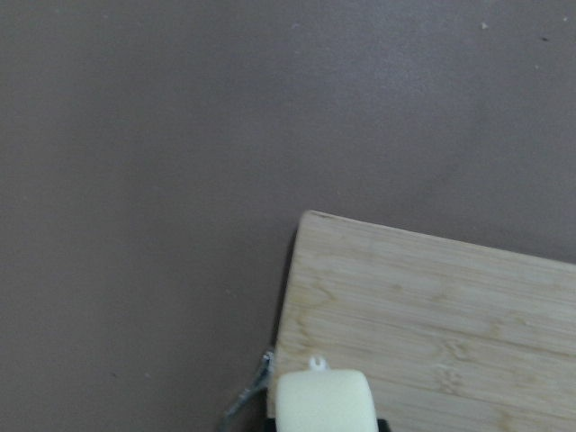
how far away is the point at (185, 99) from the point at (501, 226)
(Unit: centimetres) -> Around 16.4 cm.
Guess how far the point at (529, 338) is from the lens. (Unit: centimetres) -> That's 17.7 cm.
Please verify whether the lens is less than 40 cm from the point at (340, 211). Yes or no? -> yes
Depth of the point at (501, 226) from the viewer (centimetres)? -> Looks like 19.7 cm.
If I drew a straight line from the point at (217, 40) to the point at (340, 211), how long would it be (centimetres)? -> 10.5 cm
